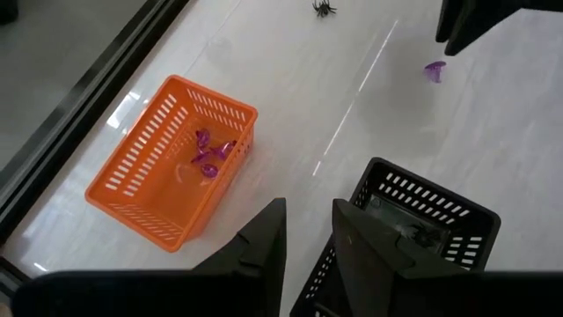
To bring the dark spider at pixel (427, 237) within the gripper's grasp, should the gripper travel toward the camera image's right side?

Yes

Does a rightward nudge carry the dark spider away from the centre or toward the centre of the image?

Away from the centre

